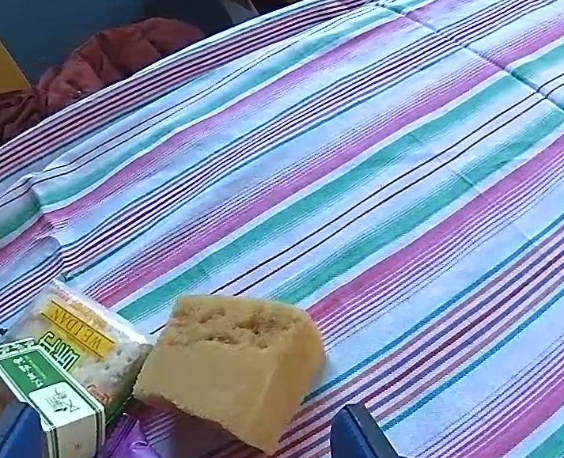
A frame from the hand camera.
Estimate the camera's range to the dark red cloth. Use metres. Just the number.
0.474
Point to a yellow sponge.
(234,366)
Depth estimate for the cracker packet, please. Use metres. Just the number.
0.220
